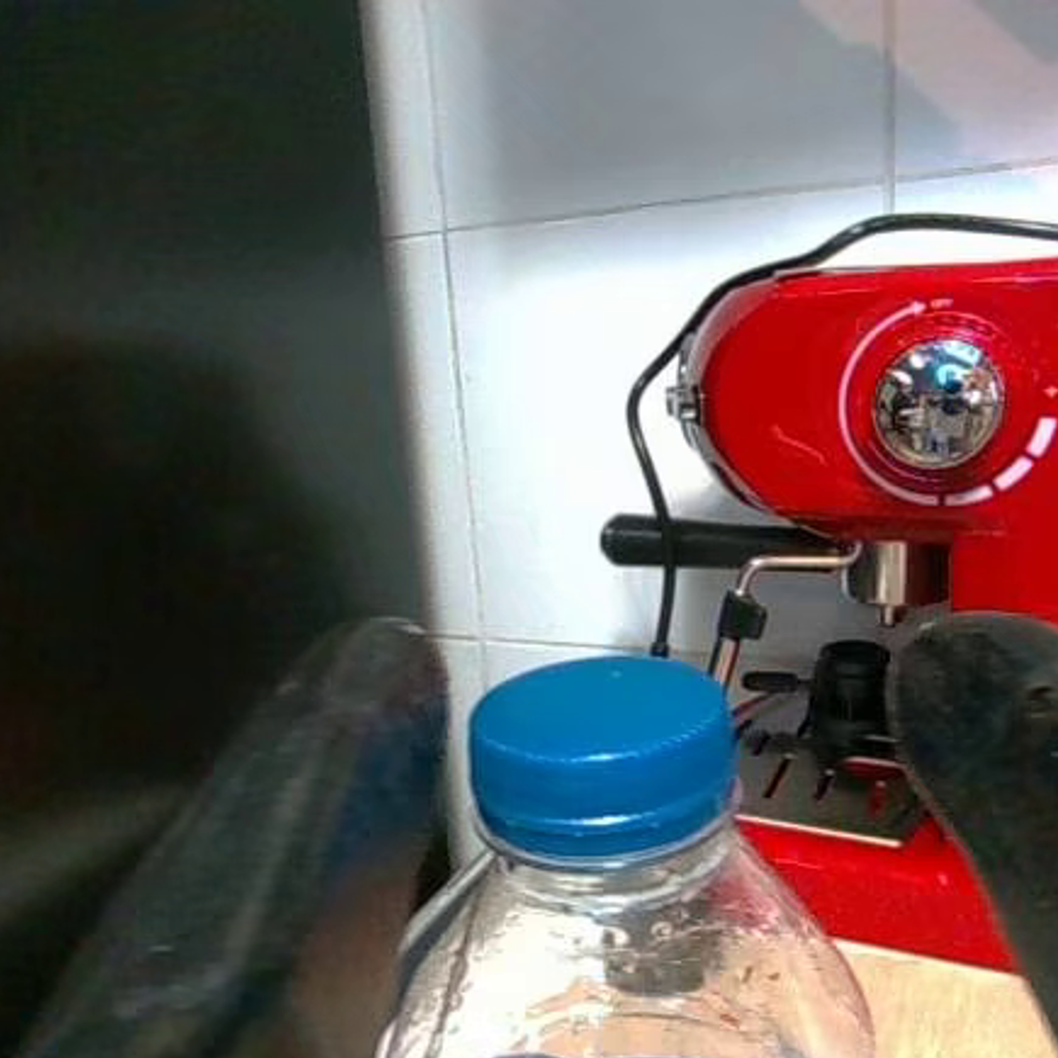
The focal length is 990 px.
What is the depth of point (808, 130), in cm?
55.9
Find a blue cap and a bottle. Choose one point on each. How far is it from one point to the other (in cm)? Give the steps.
Blue cap: at (599, 755), depth ≈ 11.3 cm
Bottle: at (628, 998), depth ≈ 12.0 cm
Difference in the image plane ≈ 3.1 cm
Depth difference = 12.0 − 11.3 = 0.7 cm
Total distance = √(difference in the image plane² + depth difference²) = √(3.1² + 0.7²) = 3.2 cm
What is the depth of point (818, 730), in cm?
54.1
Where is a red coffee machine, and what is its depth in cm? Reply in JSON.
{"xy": [974, 436], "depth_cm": 35.1}
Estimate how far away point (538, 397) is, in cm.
66.9
